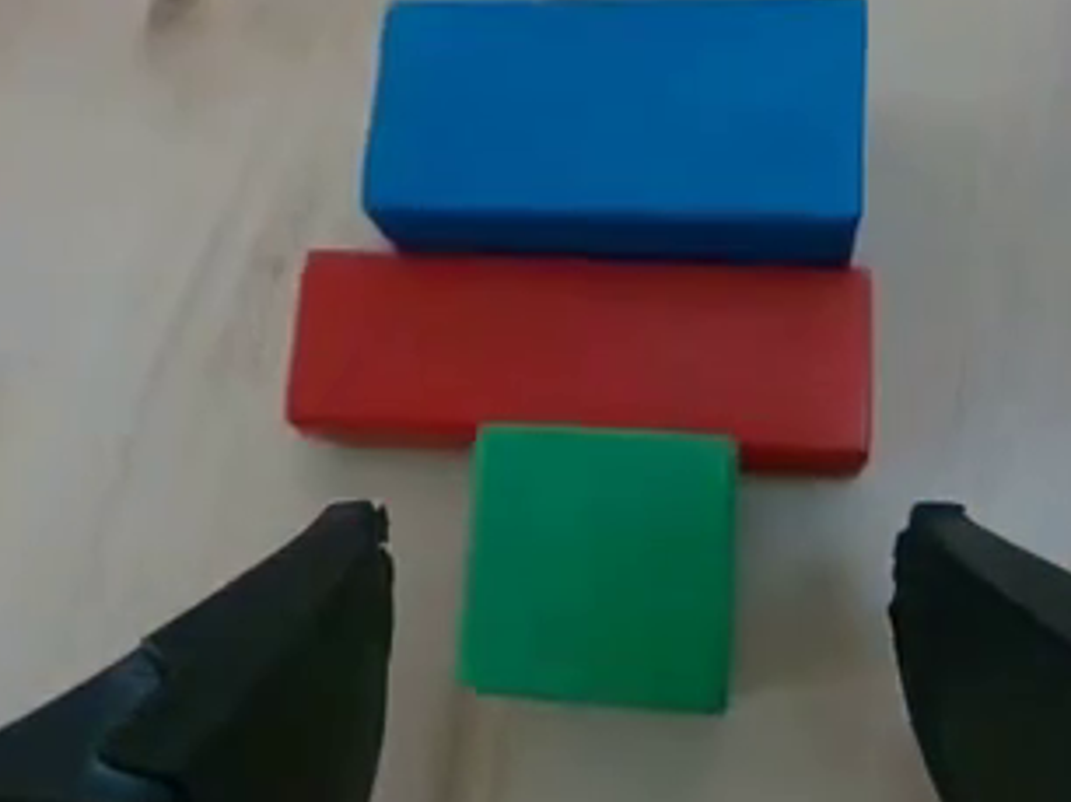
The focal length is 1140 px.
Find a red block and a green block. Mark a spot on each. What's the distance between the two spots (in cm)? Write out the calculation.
Red block: pixel (579, 358), depth: about 14.1 cm
Green block: pixel (600, 565), depth: about 12.3 cm
Offset across the image: about 2.2 cm
Depth offset = 14.1 - 12.3 = 1.8 cm
Distance = sqrt(offset across the image^2 + depth offset^2) = sqrt(2.2^2 + 1.8^2) = 2.8 cm
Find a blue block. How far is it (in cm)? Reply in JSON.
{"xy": [617, 127], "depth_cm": 13.5}
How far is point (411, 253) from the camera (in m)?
0.15
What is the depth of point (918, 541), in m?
0.10
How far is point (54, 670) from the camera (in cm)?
16.2
